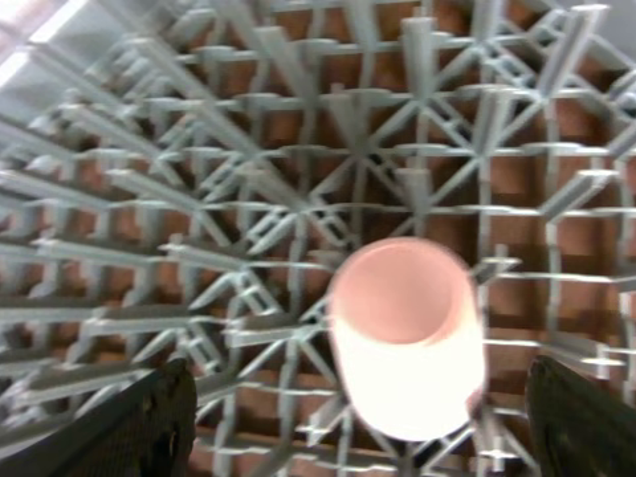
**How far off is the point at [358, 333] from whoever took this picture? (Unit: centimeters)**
15.1

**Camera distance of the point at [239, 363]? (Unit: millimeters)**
274

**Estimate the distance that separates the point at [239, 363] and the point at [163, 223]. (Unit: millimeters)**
112

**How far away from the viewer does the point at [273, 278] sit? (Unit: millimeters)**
278

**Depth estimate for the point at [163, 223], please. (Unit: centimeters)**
30.9

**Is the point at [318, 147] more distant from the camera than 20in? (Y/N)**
N.

